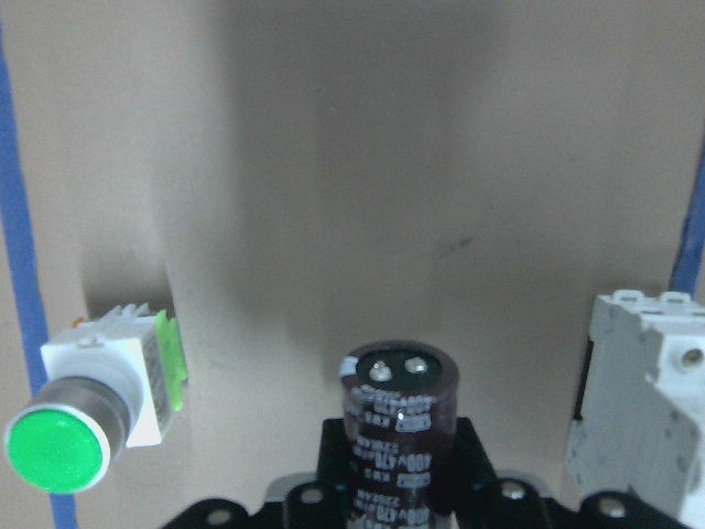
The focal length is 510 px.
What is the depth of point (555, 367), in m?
0.201
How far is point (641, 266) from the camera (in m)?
0.191
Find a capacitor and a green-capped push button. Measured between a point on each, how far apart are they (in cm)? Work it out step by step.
Capacitor: pixel (396, 424), depth ≈ 12.6 cm
Green-capped push button: pixel (95, 402), depth ≈ 13.7 cm
Difference in the image plane ≈ 8.0 cm
Depth difference = 13.7 − 12.6 = 1.1 cm
Straight-line distance = √(difference in the image plane² + depth difference²) = √(8.0² + 1.1²) = 8.1 cm
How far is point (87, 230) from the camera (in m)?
0.179
